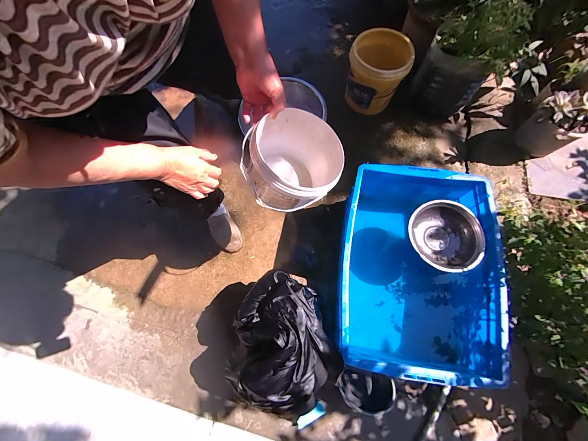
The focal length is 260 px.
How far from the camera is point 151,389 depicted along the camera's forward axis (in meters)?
0.858

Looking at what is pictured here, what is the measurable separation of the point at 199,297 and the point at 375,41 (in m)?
1.315

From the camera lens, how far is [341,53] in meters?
1.424

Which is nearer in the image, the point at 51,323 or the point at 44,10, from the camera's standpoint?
the point at 44,10

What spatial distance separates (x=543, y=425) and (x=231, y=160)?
1532 millimetres

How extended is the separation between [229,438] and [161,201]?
0.773 m

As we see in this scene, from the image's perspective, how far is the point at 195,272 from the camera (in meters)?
1.028

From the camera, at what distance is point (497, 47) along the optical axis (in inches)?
40.01

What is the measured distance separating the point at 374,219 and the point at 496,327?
0.519 metres

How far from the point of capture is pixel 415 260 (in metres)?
0.944

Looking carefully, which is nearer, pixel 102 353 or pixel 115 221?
pixel 102 353

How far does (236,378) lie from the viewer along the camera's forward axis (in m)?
0.660

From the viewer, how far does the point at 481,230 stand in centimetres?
80.3

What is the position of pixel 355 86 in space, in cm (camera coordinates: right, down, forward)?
(28.3, -61.8, 119.0)

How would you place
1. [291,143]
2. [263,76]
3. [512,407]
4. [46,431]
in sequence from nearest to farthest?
[263,76], [291,143], [46,431], [512,407]

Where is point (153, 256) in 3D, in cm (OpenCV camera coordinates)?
(-56.7, 14.6, 103.5)

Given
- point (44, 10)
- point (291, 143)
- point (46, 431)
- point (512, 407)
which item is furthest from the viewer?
point (512, 407)

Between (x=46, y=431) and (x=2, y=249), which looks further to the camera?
(x=2, y=249)

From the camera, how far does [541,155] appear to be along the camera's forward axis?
3.420ft

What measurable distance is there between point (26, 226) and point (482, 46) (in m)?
2.041

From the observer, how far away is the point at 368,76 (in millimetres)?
1085

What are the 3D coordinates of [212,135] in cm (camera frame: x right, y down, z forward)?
(-37.3, -38.7, 117.6)

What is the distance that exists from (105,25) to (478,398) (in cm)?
129.3
